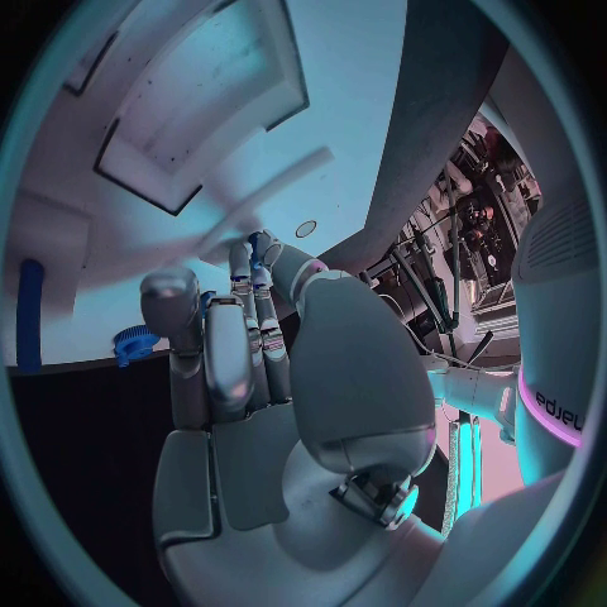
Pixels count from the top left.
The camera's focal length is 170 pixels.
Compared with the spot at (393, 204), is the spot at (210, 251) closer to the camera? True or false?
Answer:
True.
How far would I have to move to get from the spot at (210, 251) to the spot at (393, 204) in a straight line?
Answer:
253 millimetres.
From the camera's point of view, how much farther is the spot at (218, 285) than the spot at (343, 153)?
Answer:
67 millimetres.
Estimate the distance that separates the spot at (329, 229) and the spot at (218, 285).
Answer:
135 millimetres.
